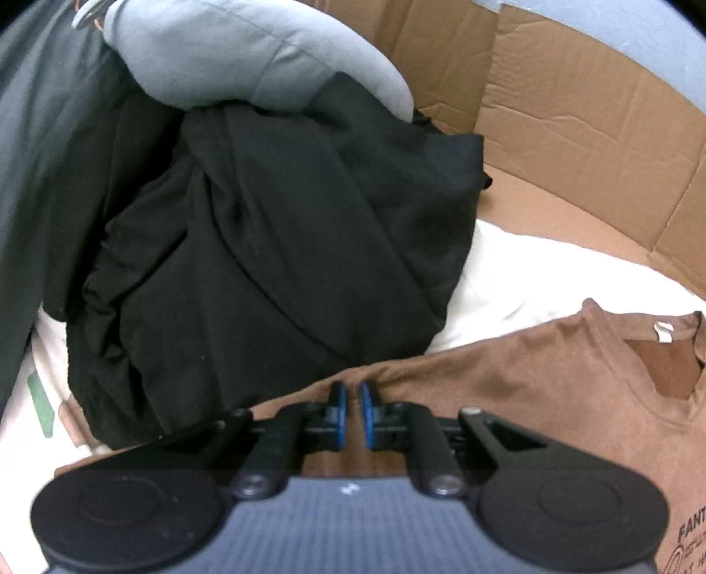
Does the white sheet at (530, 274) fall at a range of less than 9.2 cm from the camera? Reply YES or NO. NO
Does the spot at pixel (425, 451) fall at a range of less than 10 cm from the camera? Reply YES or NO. YES
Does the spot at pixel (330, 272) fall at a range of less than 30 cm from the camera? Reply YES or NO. YES
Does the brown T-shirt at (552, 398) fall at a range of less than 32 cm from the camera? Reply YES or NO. YES
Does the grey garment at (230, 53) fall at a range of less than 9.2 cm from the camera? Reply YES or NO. NO
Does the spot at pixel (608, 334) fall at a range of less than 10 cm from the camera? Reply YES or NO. NO
